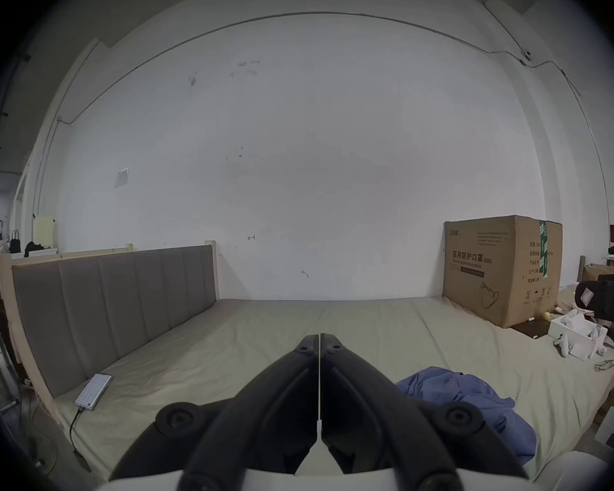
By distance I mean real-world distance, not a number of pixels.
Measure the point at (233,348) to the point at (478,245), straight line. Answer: 120.3 centimeters.
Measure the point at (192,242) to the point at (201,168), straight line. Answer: 51.5 centimeters.
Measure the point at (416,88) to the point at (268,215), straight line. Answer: 147.0 centimeters.
